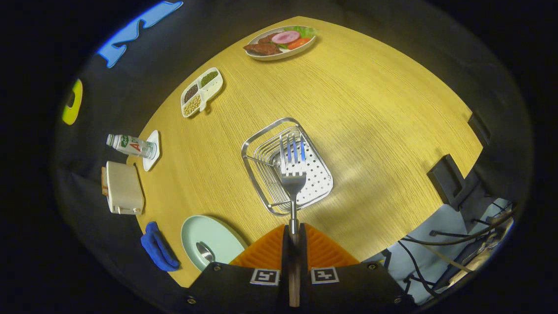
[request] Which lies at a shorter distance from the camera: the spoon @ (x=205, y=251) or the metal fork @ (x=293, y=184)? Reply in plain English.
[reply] Between the spoon @ (x=205, y=251) and the metal fork @ (x=293, y=184), the one that comes first in depth is the metal fork.
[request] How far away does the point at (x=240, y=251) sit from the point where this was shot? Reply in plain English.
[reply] The point at (x=240, y=251) is at a depth of 251 millimeters.
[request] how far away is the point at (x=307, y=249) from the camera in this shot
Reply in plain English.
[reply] The distance between the camera and the point at (x=307, y=249) comes out to 91 millimeters.
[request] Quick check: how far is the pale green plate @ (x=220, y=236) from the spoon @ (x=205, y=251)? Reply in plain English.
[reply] The distance separating the pale green plate @ (x=220, y=236) and the spoon @ (x=205, y=251) is roughly 78 millimeters.
